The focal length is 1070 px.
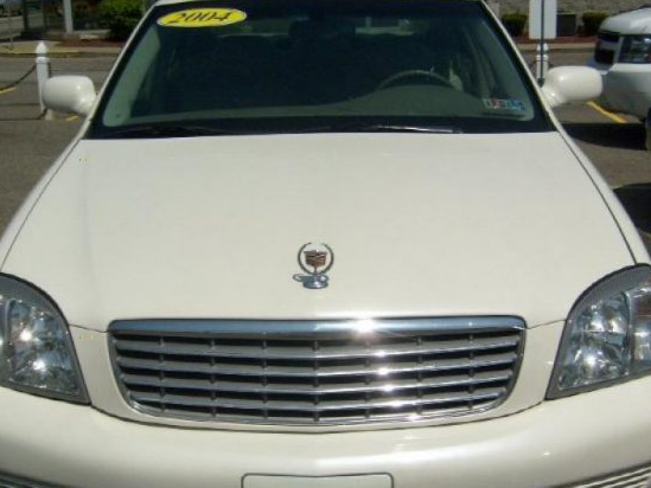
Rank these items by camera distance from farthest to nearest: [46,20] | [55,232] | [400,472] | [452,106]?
[46,20], [452,106], [55,232], [400,472]

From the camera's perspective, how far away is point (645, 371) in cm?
286

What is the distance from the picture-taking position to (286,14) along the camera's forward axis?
4405 millimetres

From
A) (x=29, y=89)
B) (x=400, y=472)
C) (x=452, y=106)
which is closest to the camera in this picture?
(x=400, y=472)

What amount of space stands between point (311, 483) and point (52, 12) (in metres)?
30.8

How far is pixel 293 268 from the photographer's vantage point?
9.19 feet

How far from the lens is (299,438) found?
2.61 m

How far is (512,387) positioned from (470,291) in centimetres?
27

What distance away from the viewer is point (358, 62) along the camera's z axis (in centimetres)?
423

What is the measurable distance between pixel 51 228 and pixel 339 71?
4.89 ft

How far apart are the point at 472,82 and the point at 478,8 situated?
49cm

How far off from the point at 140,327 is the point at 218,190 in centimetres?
73

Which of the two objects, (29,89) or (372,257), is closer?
(372,257)

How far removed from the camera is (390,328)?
2635mm

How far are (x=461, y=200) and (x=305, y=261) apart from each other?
0.61 metres

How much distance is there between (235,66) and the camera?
13.8ft

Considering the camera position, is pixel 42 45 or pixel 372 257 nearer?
pixel 372 257

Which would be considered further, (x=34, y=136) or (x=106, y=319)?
(x=34, y=136)

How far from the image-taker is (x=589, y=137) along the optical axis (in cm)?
1138

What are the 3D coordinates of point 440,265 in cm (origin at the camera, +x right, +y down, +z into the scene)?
(30, 6, 281)

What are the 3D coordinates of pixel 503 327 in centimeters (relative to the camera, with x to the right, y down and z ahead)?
(45, 21, 269)

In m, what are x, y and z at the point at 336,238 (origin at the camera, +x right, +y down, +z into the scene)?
(0.03, -0.01, 2.93)

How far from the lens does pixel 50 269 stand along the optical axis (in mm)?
2909
